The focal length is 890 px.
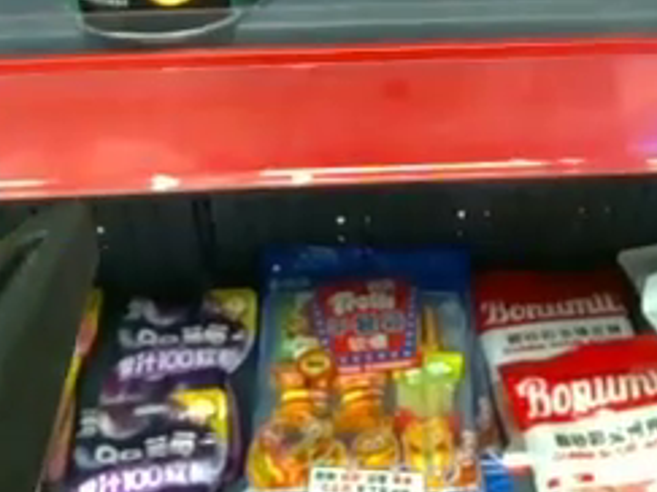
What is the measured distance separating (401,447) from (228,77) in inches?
15.84

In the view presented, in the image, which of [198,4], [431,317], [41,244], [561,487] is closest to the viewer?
[41,244]

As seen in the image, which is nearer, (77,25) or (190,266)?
(77,25)

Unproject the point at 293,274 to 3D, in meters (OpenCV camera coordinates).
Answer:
(-0.027, 0.023, 0.705)

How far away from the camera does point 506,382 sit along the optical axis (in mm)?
632

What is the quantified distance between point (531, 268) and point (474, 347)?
11.8 centimetres

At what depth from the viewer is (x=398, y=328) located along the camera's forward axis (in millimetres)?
666

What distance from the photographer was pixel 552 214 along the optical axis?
729 millimetres

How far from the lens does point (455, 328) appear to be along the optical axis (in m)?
0.671

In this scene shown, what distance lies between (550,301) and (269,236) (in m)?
0.231

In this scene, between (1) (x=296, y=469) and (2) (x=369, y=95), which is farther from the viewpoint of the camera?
(1) (x=296, y=469)

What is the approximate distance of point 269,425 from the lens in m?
0.616

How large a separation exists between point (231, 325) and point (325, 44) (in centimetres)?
46.2

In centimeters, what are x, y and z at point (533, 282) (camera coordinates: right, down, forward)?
(17.0, 3.1, 72.6)

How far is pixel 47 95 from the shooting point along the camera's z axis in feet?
0.827

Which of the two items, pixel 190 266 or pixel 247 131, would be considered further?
pixel 190 266

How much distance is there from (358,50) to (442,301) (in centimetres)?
45.7

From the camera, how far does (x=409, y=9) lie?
10.23 inches

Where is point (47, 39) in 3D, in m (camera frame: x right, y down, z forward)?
(-0.078, -0.058, 0.256)

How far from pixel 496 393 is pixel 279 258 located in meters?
0.203

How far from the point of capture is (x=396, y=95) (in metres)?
0.251

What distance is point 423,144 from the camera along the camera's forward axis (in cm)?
25.4

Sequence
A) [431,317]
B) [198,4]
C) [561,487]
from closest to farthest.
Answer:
[198,4]
[561,487]
[431,317]
